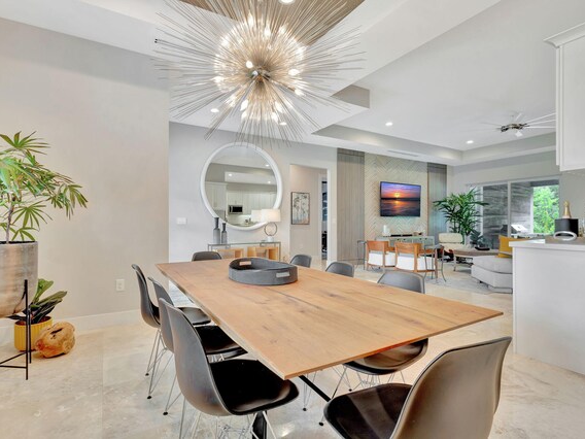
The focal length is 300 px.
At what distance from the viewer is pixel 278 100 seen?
207cm

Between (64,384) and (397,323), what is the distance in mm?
2092

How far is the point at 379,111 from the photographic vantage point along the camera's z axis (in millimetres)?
5181

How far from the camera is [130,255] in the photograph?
2974 millimetres

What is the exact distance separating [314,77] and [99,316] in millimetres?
2931

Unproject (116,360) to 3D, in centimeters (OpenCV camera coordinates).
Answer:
(-133, 107, 218)

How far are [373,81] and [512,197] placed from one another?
614cm

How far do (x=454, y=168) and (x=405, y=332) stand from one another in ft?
31.3

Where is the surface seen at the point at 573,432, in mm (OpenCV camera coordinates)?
(1401, 1066, 1556)

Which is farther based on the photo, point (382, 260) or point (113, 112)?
point (382, 260)

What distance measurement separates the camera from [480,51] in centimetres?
336

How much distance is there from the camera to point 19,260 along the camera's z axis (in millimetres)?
1809

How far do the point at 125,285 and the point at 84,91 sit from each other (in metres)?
1.95

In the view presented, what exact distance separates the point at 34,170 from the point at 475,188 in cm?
975

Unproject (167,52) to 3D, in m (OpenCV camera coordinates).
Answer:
(-1.22, -1.62, 2.80)

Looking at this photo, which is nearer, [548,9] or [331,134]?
[548,9]

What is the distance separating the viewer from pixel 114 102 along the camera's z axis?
114 inches

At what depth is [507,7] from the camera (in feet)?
8.86

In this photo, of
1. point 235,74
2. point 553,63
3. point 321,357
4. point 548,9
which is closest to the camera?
point 321,357

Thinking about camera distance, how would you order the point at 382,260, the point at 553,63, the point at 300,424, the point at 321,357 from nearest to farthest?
1. the point at 321,357
2. the point at 300,424
3. the point at 553,63
4. the point at 382,260

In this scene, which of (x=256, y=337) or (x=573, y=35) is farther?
(x=573, y=35)

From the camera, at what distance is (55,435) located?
1.39 m

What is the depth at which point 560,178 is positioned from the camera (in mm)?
6900
